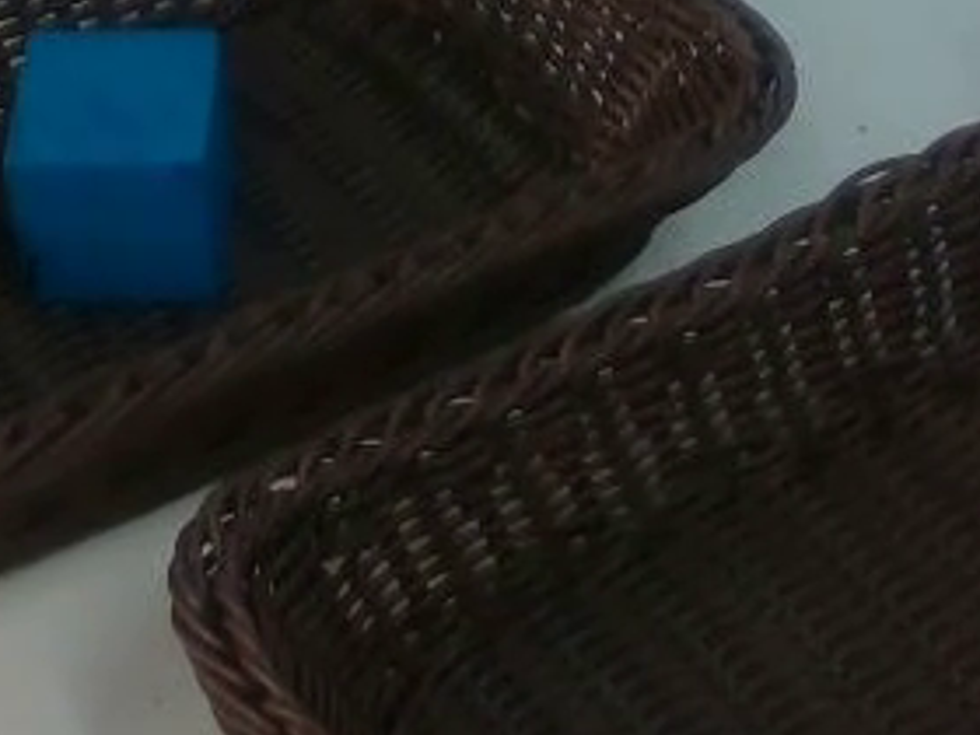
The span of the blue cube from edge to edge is 0.054 metres.
